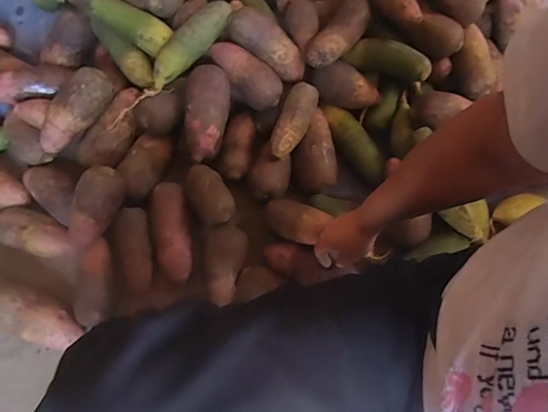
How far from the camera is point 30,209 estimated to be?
28.83 inches

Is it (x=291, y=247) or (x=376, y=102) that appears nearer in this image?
(x=291, y=247)

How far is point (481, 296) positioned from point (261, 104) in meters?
0.534

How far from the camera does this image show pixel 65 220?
2.353 feet

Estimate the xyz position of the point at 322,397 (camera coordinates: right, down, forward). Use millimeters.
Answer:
(35, 138, 290)

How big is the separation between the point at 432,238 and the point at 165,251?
460 mm

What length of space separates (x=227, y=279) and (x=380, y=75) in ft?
1.554

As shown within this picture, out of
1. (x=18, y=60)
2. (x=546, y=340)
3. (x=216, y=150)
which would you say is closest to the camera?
(x=546, y=340)

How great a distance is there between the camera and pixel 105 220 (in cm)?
66.7

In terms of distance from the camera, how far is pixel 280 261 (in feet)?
2.236

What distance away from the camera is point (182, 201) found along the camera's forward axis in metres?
0.693

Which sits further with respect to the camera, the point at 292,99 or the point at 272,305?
the point at 292,99

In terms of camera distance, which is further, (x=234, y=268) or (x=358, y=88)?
(x=358, y=88)

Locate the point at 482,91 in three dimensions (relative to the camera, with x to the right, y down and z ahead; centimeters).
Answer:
(39.3, -21.5, 76.0)

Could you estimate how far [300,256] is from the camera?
67.9 centimetres

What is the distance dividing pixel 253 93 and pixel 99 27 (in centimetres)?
32.3

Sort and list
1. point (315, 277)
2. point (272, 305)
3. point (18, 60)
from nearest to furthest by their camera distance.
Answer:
point (272, 305) → point (315, 277) → point (18, 60)

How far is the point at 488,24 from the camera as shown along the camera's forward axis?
0.837m

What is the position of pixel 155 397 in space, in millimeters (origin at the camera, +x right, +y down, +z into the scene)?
(-72, 116, 245)

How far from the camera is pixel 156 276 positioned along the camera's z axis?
69.3 centimetres

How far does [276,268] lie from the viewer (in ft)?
2.225

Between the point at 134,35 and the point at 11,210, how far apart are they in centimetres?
38.5

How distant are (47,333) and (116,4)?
56.8 cm
